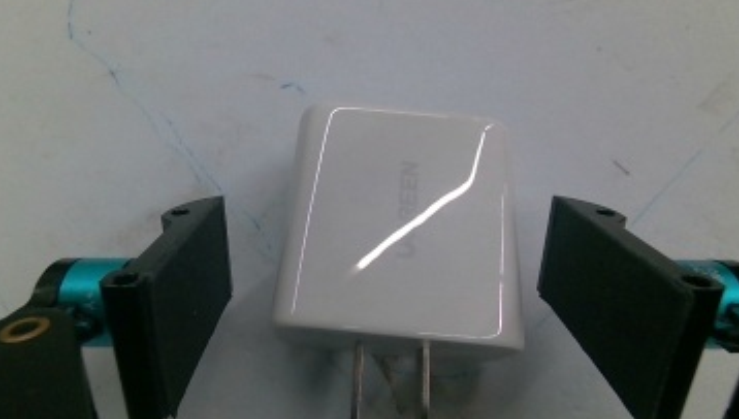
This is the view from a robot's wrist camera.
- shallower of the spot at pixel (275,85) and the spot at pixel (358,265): the spot at pixel (358,265)
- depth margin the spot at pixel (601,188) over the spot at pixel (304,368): 0.026 meters
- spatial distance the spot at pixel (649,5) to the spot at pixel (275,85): 0.129 meters
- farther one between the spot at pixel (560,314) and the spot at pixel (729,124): the spot at pixel (729,124)
